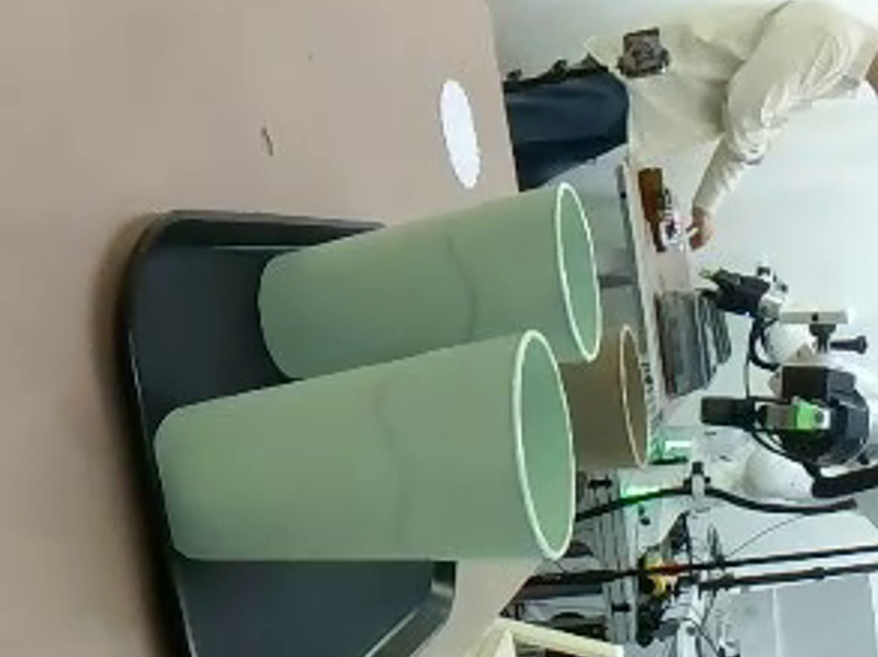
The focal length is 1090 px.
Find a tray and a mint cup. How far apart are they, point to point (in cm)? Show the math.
Tray: at (283, 652), depth ≈ 52.7 cm
Mint cup: at (430, 457), depth ≈ 36.8 cm
Difference across the image ≈ 12.5 cm
Depth difference = 52.7 - 36.8 = 15.9 cm
Straight-line distance = sqrt(difference across the image^2 + depth difference^2) = sqrt(12.5^2 + 15.9^2) = 20.2 cm
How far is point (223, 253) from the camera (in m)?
0.483
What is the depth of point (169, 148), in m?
0.464
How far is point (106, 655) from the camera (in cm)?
38.2
